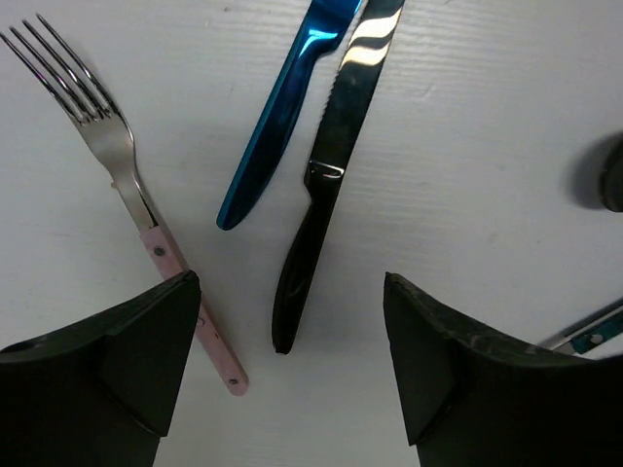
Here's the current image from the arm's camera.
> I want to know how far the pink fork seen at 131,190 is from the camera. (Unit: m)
0.193 m
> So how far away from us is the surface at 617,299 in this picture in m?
0.215 m
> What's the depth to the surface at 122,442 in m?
0.088 m
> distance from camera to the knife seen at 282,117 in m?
0.180 m
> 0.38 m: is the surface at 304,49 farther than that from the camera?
no
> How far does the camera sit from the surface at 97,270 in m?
0.214 m
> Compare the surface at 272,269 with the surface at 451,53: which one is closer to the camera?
the surface at 451,53
